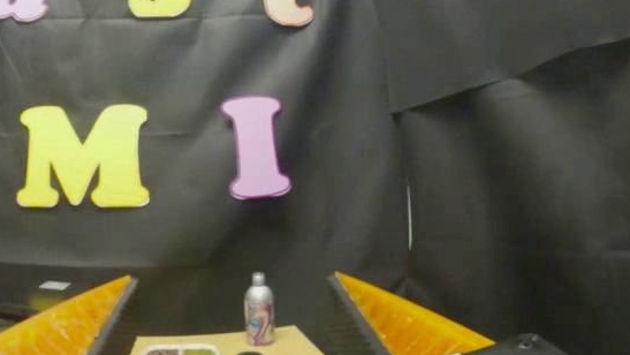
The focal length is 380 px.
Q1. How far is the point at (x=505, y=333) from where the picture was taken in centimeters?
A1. 74.0

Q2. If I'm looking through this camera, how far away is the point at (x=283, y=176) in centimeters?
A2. 104.4

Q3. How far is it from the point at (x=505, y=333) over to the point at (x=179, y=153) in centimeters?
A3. 99.9

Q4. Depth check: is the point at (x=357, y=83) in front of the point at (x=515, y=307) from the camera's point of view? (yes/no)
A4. No

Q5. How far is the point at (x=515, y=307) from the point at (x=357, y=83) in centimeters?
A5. 86.1

